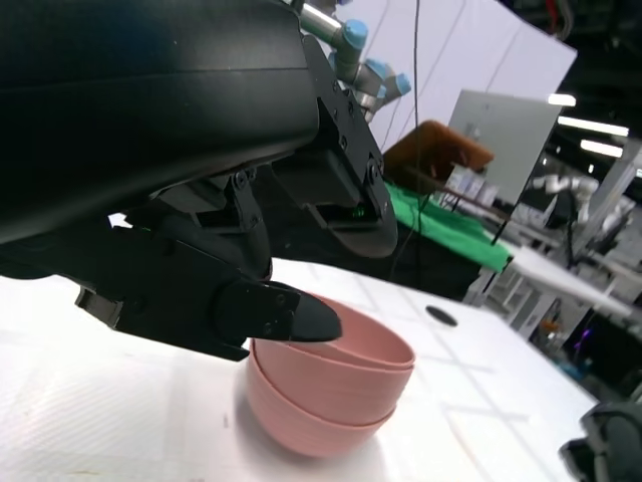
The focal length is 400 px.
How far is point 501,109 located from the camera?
4.836ft

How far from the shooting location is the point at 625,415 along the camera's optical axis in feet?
0.699

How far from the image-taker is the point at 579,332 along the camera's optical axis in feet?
8.409

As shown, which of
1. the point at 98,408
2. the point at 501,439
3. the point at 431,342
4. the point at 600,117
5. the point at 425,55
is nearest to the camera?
the point at 98,408

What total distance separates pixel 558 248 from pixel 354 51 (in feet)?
7.528

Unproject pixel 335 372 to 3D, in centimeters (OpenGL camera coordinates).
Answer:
(0.6, -8.0, -24.1)

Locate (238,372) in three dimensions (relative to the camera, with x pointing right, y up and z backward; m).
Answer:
(-0.075, -0.111, -0.335)

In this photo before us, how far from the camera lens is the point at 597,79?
11.127 feet

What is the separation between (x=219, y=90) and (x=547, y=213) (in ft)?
10.242

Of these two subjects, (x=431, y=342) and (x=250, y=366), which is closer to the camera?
(x=250, y=366)

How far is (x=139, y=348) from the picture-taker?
1.018ft

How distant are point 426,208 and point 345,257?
0.304m

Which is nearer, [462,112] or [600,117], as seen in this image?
[462,112]

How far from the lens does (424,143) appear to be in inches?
43.69

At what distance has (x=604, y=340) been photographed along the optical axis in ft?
7.990

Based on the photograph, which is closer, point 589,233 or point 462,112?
point 462,112

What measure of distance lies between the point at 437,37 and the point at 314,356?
2174 mm

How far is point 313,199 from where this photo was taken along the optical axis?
0.134 meters

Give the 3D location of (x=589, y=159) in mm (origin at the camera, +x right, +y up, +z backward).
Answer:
(2643, 824, -3962)

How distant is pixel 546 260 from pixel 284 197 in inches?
52.65

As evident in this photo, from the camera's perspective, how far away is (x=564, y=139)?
4135mm

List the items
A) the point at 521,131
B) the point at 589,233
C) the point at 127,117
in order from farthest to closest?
the point at 589,233, the point at 521,131, the point at 127,117

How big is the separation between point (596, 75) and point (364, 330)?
13.426 feet
